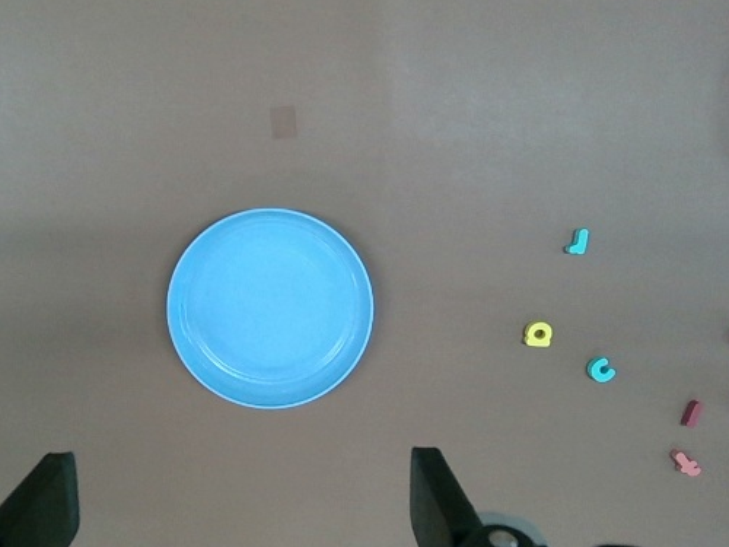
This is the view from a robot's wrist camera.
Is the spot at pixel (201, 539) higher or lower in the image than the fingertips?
lower
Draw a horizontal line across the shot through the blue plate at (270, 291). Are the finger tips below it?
yes
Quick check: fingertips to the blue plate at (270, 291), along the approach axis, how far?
39.5cm
